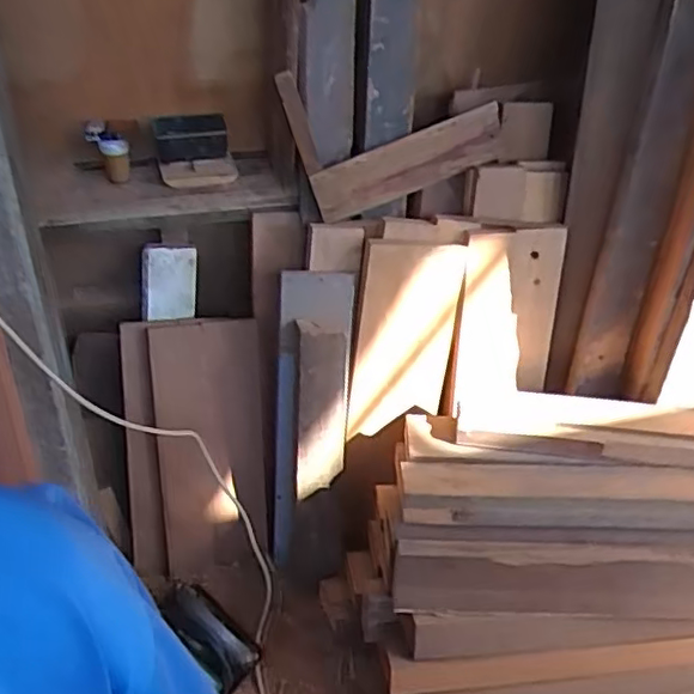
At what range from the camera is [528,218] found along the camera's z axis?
1.479m

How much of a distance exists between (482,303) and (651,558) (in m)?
0.551

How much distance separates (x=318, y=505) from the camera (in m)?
1.554

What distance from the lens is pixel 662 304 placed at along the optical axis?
4.617 ft

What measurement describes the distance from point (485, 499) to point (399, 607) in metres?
0.248

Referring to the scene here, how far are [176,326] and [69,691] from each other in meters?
1.184

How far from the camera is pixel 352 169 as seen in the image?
1.312 m

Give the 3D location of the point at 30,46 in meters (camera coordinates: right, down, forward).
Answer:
(-0.513, -0.488, 1.153)

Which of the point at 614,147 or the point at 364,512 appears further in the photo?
the point at 364,512

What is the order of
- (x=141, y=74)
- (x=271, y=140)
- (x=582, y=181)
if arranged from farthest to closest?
1. (x=582, y=181)
2. (x=271, y=140)
3. (x=141, y=74)

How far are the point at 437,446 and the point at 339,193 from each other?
521mm

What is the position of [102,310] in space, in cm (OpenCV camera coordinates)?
(-50.8, -7.6, 147.9)

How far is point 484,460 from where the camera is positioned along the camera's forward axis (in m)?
1.357

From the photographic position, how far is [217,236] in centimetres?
140.1

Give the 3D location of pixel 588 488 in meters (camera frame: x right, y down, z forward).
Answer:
(0.426, 0.251, 1.258)

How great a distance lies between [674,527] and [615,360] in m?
0.381

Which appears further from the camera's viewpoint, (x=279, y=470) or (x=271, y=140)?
(x=279, y=470)

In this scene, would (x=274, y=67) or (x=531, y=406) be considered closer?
(x=274, y=67)

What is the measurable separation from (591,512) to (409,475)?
1.053 ft

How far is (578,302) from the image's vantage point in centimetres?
152.9

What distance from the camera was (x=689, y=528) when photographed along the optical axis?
1.234m

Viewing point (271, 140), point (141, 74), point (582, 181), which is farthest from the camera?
point (582, 181)

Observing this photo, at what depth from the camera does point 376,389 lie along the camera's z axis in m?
1.448
